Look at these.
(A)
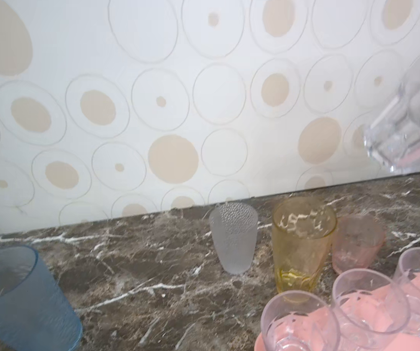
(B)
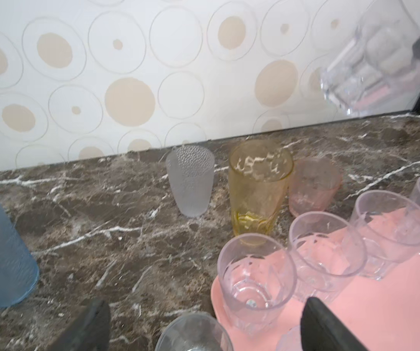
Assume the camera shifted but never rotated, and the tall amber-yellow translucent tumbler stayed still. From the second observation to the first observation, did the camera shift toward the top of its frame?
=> yes
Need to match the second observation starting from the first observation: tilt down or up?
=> down
